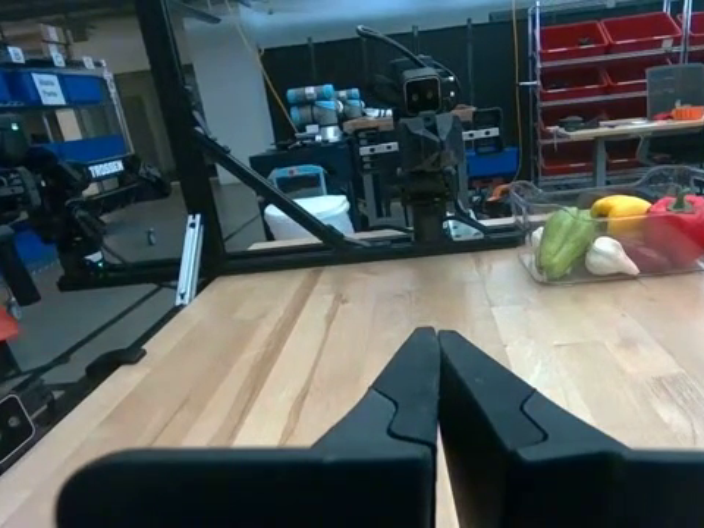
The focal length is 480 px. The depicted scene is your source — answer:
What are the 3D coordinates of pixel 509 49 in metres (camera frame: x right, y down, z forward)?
(1.293, -1.761, 3.791)

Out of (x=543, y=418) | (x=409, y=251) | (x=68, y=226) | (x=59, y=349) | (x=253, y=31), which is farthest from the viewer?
(x=253, y=31)

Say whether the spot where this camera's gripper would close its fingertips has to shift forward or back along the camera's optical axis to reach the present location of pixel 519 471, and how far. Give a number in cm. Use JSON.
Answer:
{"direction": "back", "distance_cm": 5.3}

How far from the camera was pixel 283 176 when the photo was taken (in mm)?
2753

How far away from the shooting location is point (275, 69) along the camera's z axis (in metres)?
4.177

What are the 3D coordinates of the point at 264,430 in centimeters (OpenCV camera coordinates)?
(-7.0, 13.6, 39.9)

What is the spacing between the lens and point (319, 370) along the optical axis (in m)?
0.476

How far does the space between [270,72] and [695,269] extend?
13.614 feet

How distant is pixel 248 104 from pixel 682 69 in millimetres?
3633

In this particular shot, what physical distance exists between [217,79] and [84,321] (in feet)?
8.706

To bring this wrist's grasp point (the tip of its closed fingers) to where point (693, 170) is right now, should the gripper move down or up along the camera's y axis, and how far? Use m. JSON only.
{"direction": "up", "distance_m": 0.145}

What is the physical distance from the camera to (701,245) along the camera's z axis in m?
0.539

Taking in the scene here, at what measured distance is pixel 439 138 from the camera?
1.691ft

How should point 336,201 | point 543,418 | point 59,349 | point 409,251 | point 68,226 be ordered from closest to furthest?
point 543,418 < point 409,251 < point 68,226 < point 336,201 < point 59,349

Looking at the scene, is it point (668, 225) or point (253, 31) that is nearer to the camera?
point (668, 225)

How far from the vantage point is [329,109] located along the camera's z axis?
9.642ft

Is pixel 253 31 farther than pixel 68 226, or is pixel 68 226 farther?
pixel 253 31

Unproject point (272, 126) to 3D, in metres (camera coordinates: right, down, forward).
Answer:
(-0.755, -1.319, 4.686)

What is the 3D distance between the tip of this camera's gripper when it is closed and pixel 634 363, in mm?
375

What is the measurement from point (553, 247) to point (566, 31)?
3.923 m

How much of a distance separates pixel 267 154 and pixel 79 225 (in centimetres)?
212.9

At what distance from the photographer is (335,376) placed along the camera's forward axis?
0.459 metres

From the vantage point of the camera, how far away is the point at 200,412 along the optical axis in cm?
43.9

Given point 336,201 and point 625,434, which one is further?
point 336,201

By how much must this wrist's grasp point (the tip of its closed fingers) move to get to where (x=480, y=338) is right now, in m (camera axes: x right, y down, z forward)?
(0.112, 0.058, 0.377)

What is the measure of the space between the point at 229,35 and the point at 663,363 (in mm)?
4850

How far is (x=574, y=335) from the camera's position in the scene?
46.0cm
